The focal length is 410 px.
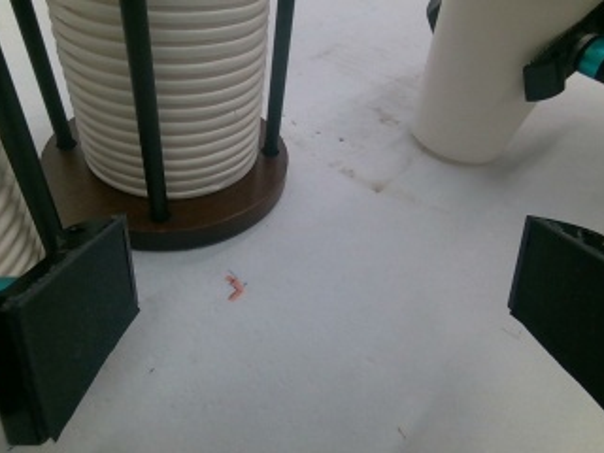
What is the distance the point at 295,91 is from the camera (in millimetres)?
275

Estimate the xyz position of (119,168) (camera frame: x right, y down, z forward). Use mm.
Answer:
(-69, -22, 151)

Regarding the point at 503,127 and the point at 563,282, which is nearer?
the point at 563,282

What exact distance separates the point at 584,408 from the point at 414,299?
5.9 cm

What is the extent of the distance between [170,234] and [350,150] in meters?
0.12

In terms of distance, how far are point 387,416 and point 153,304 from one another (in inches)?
3.16

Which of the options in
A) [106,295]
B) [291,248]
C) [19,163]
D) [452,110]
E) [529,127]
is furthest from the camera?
[529,127]

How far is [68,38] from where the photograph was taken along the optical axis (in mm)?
125

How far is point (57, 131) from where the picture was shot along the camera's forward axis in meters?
0.17

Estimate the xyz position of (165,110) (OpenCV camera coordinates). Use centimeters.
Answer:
(-4.6, -3.9, 13.4)

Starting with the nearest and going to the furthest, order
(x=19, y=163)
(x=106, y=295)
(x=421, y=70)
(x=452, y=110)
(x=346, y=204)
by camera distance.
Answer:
(x=106, y=295) → (x=19, y=163) → (x=346, y=204) → (x=452, y=110) → (x=421, y=70)

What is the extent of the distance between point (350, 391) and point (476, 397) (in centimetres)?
3.9

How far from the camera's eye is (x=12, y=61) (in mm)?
252

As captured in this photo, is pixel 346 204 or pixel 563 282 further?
pixel 346 204

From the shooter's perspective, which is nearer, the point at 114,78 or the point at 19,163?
the point at 19,163

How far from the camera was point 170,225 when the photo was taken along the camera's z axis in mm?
148

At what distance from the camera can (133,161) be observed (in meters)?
0.15

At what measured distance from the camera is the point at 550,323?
84mm

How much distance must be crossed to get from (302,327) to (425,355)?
0.135 feet

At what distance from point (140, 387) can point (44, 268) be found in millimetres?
61

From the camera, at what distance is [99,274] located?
7.4 centimetres

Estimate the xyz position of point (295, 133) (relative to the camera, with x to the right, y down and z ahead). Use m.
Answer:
(-0.004, -0.053, 0.232)

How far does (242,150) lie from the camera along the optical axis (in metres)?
0.17
